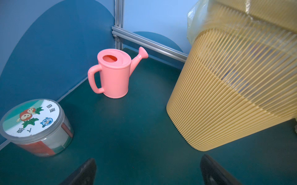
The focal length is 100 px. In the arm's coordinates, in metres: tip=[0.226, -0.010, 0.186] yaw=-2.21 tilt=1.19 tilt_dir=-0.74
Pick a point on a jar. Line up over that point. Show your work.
Jar: pixel (34, 126)
Going straight down, the gripper lands at: (125, 183)
Error right in the picture ~ -0.168 m
Error up in the picture ~ 0.065 m
Picture right, in the arm's axes = (cos(yaw), sin(yaw)) = (cos(-2.21), sin(-2.21)) = (-0.597, -0.803)
Picture up, in the arm's axes = (-sin(yaw), cos(yaw)) = (0.803, -0.597)
Move = error right * picture right + error up * picture up = -0.168 * (-0.597, -0.803) + 0.065 * (0.803, -0.597) = (0.152, 0.096) m
Target = tip + move = (0.226, -0.010) + (0.152, 0.096) = (0.378, 0.086) m
Distance to move = sqrt(0.152**2 + 0.096**2) = 0.180 m
Lined up to begin with (within 0.02 m)? 0.180 >= 0.02, so no
